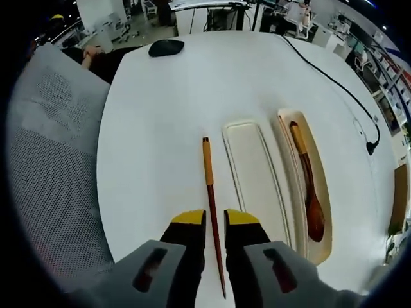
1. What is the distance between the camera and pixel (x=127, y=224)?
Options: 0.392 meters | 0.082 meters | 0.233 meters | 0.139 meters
0.139 meters
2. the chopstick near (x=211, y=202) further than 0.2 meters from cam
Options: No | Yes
No
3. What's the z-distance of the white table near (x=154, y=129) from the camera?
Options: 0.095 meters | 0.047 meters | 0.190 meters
0.190 meters
